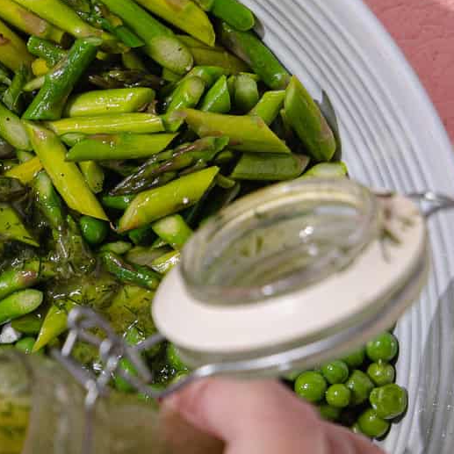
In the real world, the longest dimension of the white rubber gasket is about 57 mm.
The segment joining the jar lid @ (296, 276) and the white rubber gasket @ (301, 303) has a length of 10 mm.
